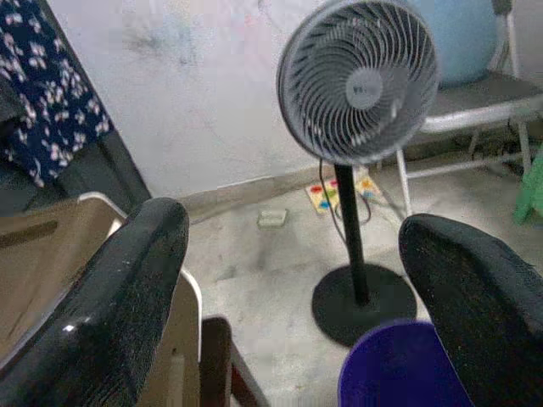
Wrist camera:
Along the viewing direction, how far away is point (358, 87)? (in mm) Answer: The camera is 538 millimeters from point (358, 87).
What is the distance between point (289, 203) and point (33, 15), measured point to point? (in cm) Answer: Looks like 98.7 centimeters.
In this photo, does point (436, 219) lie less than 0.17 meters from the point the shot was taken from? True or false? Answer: true
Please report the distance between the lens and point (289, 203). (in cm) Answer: About 141.1 centimeters from the camera.
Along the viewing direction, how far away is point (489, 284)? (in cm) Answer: It's roughly 6.5 centimeters from the lens.
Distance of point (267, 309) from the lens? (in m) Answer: The depth is 1.038 meters.
